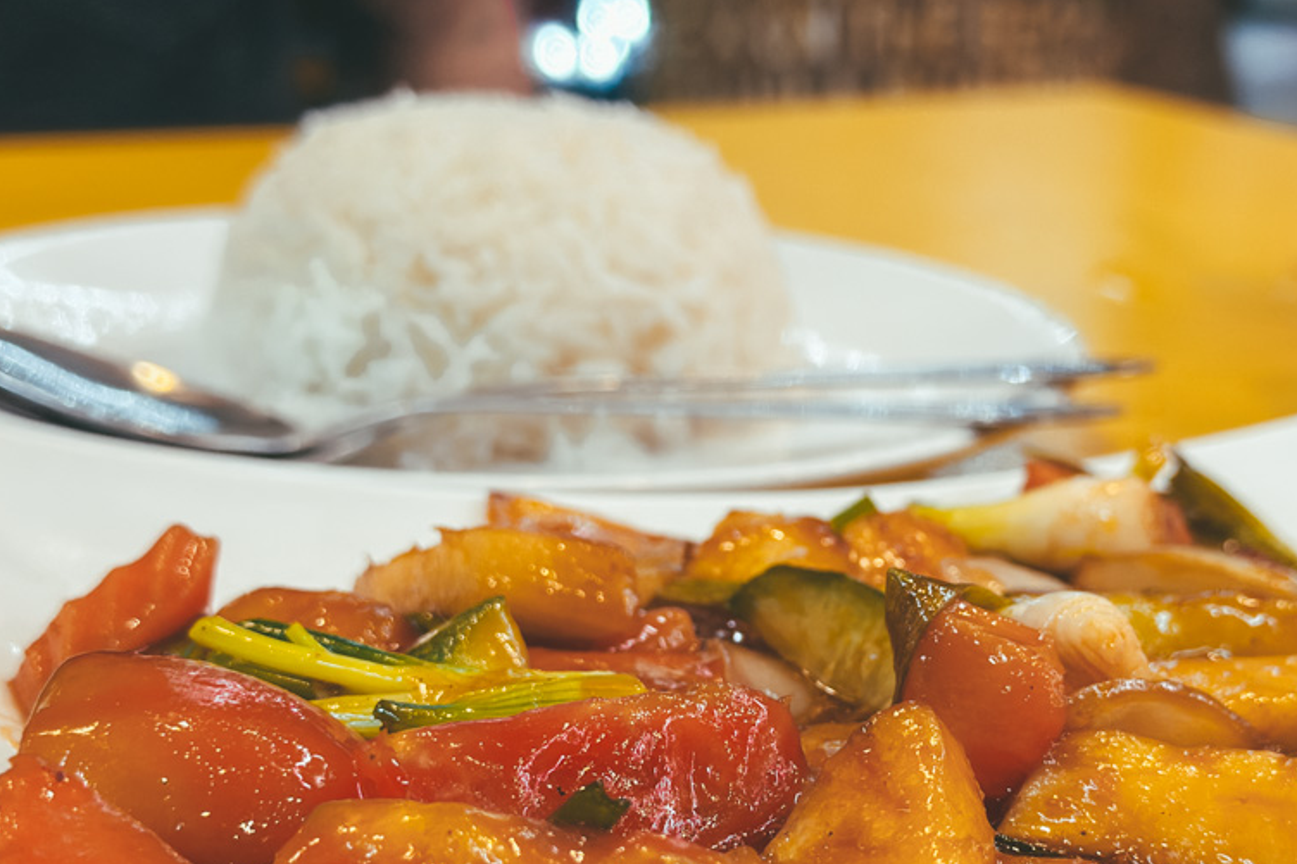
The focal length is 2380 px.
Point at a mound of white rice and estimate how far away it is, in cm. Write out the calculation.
Position in the image: (488, 261)
Endpoints: (219, 281), (773, 250)
Span in pixels = sqrt((773 - 219)**2 + (281 - 250)**2) = 555 px
Physical span ~ 11.6 cm
Depth = focal length * physical span / span in pixels = 2380 * 11.6 / 555 = 49.7 cm
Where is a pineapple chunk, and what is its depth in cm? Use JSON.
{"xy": [1249, 821], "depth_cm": 26.2}
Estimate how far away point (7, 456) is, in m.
0.333
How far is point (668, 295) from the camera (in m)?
0.494
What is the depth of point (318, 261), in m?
0.490
